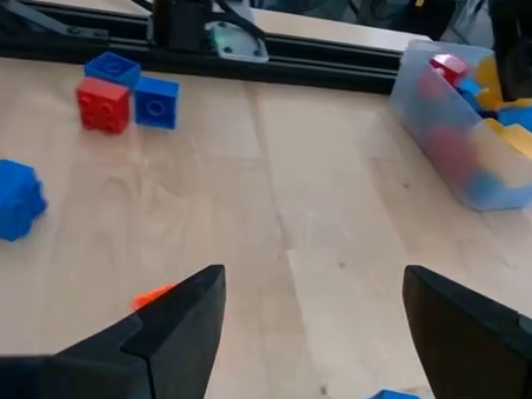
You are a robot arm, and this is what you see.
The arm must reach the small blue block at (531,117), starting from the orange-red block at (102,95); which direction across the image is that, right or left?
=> right
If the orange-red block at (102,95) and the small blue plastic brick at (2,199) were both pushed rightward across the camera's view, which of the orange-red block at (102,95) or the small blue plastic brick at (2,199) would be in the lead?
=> the orange-red block
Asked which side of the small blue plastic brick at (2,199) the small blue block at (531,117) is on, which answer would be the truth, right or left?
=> right
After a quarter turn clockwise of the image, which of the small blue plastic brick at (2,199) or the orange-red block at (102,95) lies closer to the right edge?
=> the orange-red block
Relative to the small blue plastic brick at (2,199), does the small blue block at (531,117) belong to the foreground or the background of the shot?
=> the background
